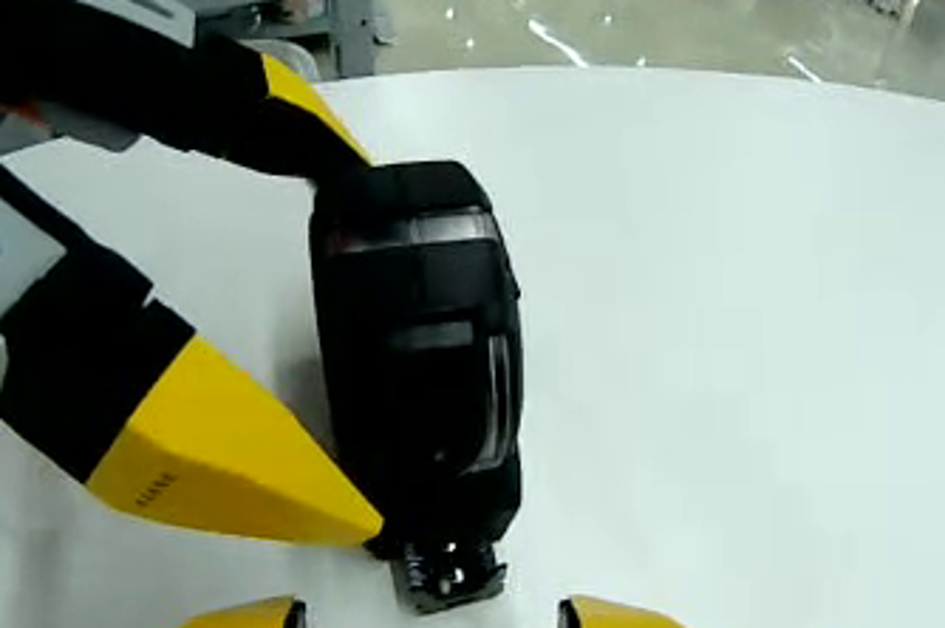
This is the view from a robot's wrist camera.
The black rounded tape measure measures 44 millimeters across.
